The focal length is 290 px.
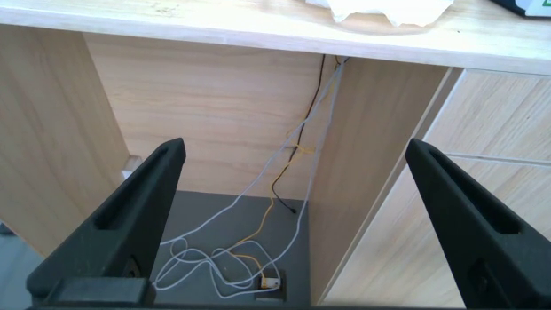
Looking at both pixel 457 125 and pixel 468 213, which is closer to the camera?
pixel 468 213

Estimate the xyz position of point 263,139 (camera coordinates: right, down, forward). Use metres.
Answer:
(-0.042, -0.053, 1.073)

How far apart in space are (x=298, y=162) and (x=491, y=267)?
105.4cm

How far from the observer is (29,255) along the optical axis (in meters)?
1.086

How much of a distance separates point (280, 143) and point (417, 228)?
2.006ft

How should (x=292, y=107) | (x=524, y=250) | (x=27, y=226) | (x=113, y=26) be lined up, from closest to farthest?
(x=524, y=250) < (x=113, y=26) < (x=27, y=226) < (x=292, y=107)

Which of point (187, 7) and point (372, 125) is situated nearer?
point (187, 7)

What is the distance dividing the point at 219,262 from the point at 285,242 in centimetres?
26.0

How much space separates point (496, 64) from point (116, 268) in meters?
0.379

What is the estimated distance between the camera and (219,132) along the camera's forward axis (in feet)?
3.489

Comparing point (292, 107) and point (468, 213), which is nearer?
point (468, 213)

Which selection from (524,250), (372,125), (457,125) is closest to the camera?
(524,250)

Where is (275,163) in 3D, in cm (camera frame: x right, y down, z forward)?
(-0.1, 3.5, 115.8)

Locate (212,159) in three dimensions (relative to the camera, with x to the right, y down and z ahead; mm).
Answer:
(-246, 18, 1160)

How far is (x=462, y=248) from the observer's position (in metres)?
0.095

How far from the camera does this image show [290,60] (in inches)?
33.67

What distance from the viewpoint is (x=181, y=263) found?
109.6cm

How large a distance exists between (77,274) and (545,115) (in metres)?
0.465

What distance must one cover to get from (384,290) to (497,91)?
2.008ft

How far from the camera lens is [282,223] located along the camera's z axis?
1215 millimetres

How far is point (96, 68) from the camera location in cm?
90.9

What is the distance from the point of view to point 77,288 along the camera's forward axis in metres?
0.064

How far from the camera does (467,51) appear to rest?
30.7cm
